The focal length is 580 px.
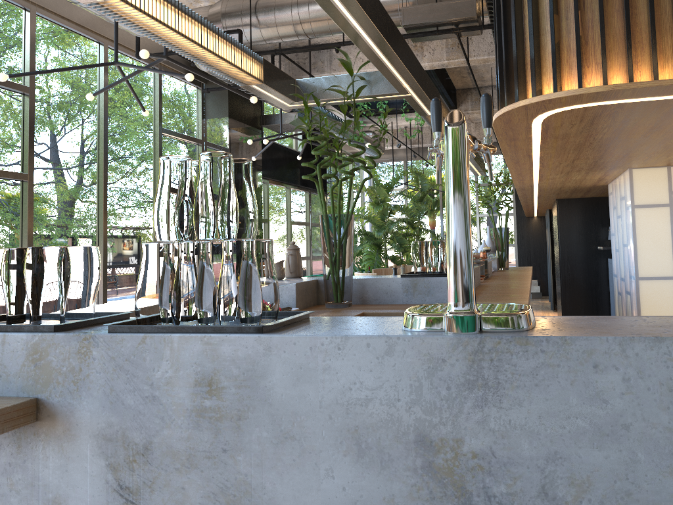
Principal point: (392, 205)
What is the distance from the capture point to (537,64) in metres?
2.76

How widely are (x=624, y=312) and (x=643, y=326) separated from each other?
524 centimetres

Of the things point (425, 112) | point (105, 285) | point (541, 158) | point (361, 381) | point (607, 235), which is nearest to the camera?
point (361, 381)

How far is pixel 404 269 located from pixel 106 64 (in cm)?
280

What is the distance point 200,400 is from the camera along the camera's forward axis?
4.22 feet

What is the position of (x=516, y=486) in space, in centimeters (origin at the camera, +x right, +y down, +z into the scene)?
(24, 54, 112)

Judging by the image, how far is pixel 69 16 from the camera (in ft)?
19.4

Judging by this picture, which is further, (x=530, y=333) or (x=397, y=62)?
(x=397, y=62)

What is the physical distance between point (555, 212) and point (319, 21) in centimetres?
556

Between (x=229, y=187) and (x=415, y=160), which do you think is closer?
(x=229, y=187)

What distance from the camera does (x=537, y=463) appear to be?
3.64 feet

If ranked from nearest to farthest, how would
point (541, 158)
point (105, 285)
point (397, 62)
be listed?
point (397, 62), point (541, 158), point (105, 285)

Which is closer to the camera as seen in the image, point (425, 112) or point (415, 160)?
point (425, 112)

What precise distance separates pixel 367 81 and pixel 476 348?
8.81ft

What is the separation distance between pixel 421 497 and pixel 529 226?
46.7 feet

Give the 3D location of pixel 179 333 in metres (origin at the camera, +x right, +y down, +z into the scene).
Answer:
(-0.48, 0.29, 1.32)

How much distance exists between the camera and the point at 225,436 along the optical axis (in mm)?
1266

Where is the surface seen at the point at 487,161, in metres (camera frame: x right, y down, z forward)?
(0.22, -0.10, 1.34)

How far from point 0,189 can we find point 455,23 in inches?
169

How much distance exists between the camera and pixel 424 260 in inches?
134

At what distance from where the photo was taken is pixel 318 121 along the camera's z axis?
998cm

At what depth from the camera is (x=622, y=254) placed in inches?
235

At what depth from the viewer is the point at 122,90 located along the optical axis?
677cm
